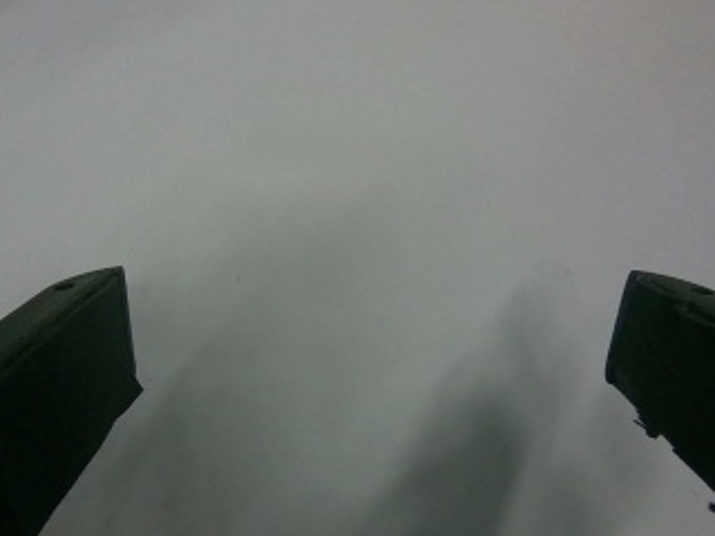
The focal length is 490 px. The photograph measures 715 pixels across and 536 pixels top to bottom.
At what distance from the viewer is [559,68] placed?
17.8 cm

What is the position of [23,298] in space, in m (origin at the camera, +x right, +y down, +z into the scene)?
(-0.080, 0.007, 0.111)

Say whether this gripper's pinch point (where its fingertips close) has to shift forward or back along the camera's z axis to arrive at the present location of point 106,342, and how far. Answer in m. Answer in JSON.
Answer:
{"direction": "back", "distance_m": 0.036}

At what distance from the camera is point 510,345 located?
0.12 meters

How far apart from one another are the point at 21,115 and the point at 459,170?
0.429 ft

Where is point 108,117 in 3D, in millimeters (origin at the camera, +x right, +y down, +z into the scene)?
(-74, -45, 139)

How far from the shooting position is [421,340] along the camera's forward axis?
0.12 metres

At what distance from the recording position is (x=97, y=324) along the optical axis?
0.247ft

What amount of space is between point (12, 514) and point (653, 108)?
0.21 metres

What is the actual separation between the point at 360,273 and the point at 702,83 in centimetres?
15.3

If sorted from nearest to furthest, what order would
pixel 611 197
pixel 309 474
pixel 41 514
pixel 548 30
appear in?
pixel 41 514
pixel 309 474
pixel 611 197
pixel 548 30

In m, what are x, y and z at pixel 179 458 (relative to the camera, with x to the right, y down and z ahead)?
(-0.038, 0.041, 0.101)

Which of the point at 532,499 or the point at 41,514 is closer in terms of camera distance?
the point at 41,514

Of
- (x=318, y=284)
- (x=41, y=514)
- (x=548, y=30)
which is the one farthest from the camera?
(x=548, y=30)

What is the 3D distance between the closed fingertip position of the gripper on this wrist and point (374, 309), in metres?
0.01

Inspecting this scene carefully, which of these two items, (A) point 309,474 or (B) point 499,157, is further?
(B) point 499,157

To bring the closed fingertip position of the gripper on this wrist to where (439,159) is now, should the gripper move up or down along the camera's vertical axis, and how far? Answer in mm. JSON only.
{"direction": "up", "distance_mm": 41}

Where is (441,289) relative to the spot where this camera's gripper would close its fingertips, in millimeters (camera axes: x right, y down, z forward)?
(20, -2, 16)

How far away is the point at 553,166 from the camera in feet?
0.51

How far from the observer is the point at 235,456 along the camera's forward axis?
103 millimetres

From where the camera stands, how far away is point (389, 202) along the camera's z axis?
140 mm

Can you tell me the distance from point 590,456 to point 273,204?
100 millimetres

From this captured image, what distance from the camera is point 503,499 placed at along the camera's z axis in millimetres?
108

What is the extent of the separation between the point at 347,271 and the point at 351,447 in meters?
0.04

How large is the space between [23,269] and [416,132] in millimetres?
117

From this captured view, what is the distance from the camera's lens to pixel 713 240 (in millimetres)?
151

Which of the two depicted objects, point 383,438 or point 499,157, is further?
point 499,157
